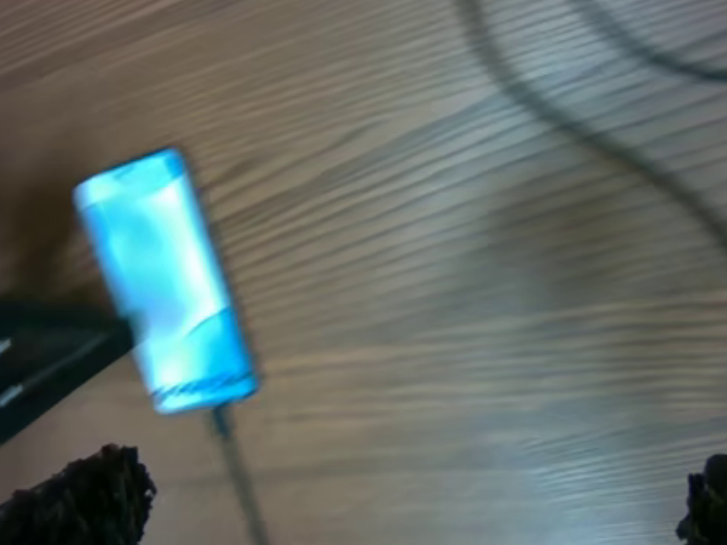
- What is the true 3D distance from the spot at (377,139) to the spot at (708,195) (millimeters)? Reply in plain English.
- Straight-line distance, the spot at (377,139) to the spot at (708,195): 171 mm.
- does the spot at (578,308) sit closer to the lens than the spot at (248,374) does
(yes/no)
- yes
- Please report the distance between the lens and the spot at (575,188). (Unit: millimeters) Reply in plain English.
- The z-distance from the camera to the spot at (575,188) is 276 mm.
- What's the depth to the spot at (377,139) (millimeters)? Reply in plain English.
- Seen from the camera, the spot at (377,139) lies at a depth of 306 mm.
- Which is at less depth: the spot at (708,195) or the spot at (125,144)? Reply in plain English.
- Of the spot at (125,144) and the spot at (708,195), the one nearer the lens is the spot at (708,195).
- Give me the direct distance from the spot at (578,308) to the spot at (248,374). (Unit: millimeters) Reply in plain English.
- The estimated distance from the spot at (248,374) to the spot at (578,308) is 202 mm.
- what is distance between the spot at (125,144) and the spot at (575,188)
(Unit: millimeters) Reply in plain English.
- Straight-line distance, the spot at (125,144) to the spot at (575,188): 267 mm.
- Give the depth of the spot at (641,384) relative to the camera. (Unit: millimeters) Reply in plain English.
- The spot at (641,384) is at a depth of 285 mm.
